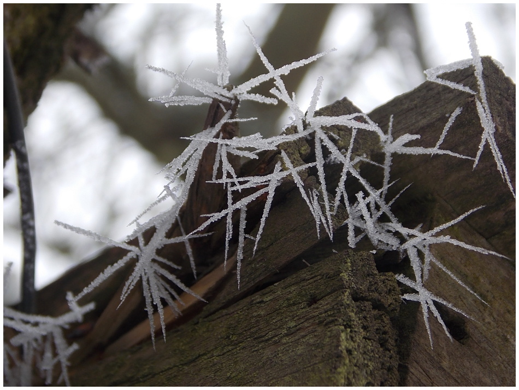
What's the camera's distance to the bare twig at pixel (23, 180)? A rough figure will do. 15 cm.
